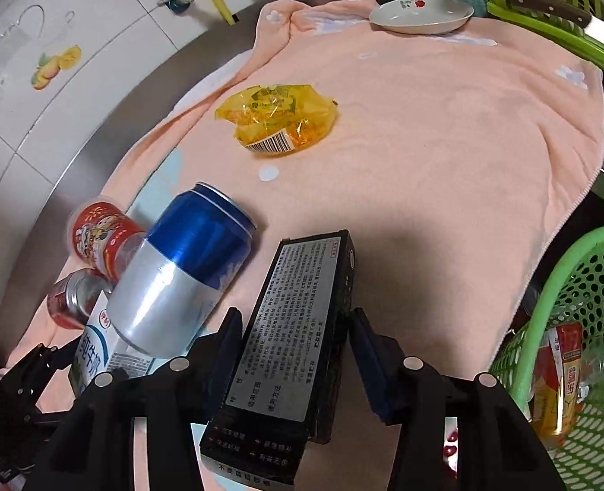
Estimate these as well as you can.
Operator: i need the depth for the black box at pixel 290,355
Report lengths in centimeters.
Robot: Approximately 9.8 cm.
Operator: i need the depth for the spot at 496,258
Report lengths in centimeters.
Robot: Approximately 12.4 cm.
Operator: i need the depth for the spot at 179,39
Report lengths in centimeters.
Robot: Approximately 34.0 cm.
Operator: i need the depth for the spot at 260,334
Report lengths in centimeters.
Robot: Approximately 11.0 cm.
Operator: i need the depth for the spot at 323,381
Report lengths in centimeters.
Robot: Approximately 8.7 cm.
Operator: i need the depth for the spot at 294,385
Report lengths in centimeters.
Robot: Approximately 8.8 cm.
